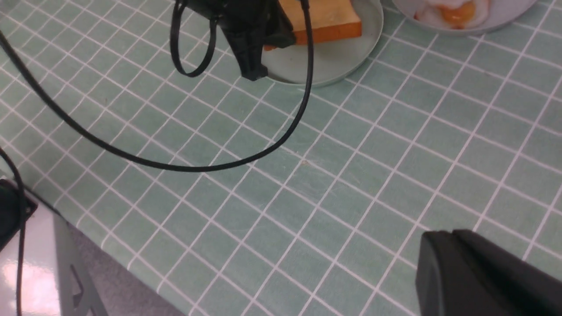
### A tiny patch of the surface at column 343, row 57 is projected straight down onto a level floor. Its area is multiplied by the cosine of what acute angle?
2°

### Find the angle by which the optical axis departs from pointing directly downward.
29°

